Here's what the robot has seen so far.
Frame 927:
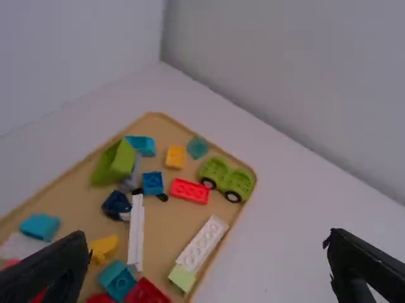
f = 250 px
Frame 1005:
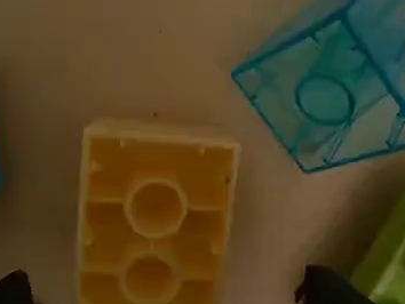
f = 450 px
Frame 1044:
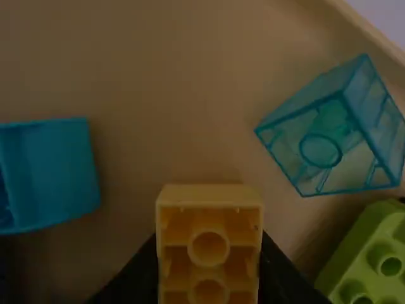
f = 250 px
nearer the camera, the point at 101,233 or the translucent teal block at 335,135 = translucent teal block at 335,135
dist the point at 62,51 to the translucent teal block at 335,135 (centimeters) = 9.6
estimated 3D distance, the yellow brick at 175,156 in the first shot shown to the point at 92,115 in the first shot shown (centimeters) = 19.9
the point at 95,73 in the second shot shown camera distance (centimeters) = 10.9
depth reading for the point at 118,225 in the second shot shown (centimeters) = 9.6
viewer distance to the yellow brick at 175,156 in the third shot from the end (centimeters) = 44.6
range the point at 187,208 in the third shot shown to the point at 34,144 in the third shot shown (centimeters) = 4.8
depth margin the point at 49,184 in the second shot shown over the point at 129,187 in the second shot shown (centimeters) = 2.1
